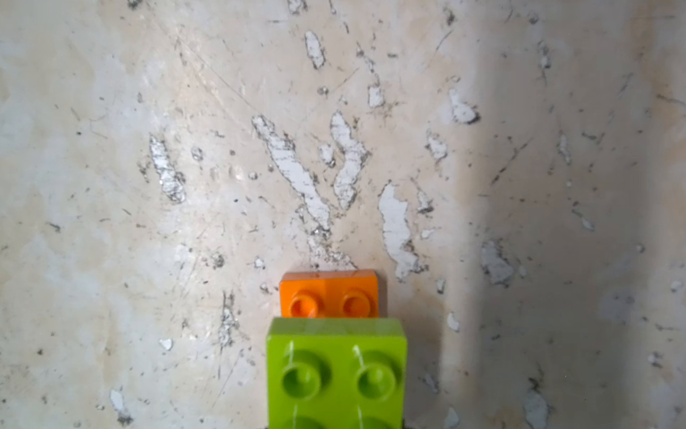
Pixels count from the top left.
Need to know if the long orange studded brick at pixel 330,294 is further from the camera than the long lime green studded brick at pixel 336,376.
Yes.

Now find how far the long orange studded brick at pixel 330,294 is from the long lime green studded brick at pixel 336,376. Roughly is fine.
0.04 meters.

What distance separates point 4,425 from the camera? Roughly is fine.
0.12 meters.

